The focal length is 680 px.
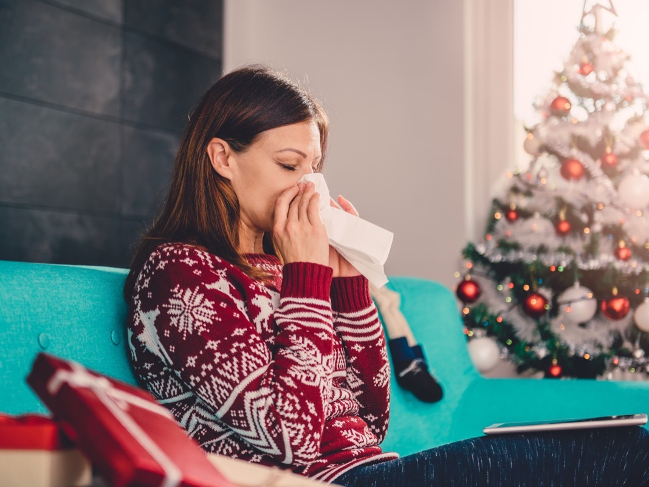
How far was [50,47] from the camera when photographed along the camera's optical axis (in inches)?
119

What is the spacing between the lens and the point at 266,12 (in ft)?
12.9

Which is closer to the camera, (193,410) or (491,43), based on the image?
(193,410)

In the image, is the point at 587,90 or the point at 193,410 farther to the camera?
the point at 587,90

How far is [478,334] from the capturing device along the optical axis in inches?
114

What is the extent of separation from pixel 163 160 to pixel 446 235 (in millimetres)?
1503

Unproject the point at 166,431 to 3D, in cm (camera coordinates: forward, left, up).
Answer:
(54, 13, -15)

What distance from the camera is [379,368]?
129cm

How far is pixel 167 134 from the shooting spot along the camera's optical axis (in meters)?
3.54

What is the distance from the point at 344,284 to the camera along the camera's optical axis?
50.5 inches

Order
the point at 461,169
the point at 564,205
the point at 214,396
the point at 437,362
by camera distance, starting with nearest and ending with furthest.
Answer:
1. the point at 214,396
2. the point at 437,362
3. the point at 564,205
4. the point at 461,169

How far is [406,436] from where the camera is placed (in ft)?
5.55

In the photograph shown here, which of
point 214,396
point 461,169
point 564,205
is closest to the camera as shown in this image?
point 214,396

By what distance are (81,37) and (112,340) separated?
240cm

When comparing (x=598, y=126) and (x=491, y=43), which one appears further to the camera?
(x=491, y=43)

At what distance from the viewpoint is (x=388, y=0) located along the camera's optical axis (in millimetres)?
3700

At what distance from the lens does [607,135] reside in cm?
288

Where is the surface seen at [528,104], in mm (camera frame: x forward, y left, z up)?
(3621, -1081, 738)

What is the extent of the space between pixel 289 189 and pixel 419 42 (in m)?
2.63

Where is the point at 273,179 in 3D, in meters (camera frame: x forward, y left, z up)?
(1.24, 0.09, 0.12)

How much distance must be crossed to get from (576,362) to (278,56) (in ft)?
7.49

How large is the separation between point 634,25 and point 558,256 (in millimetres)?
1327

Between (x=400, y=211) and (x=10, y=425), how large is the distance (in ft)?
10.4
